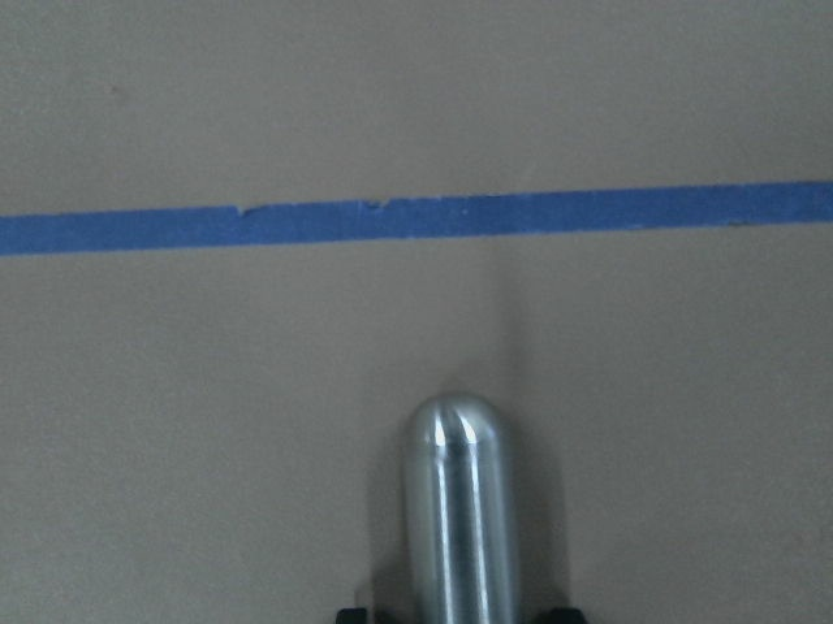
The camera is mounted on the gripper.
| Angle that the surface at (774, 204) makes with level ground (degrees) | 1 |
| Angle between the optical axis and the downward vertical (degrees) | 3 |
